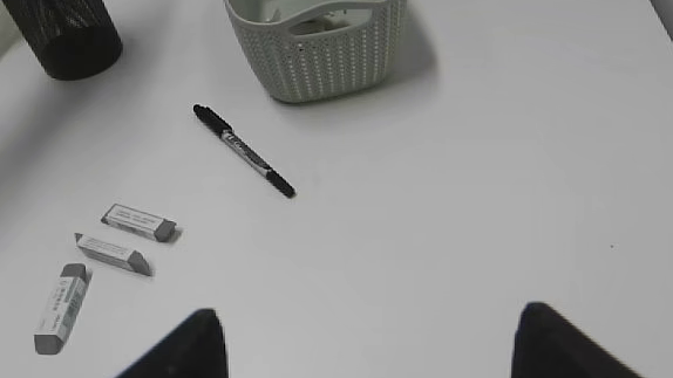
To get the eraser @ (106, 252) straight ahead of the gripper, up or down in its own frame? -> down
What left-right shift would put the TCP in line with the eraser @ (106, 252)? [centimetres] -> 18.3 left
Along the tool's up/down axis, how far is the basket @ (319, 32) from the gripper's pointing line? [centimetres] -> 2.4 up
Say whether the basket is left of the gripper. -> yes
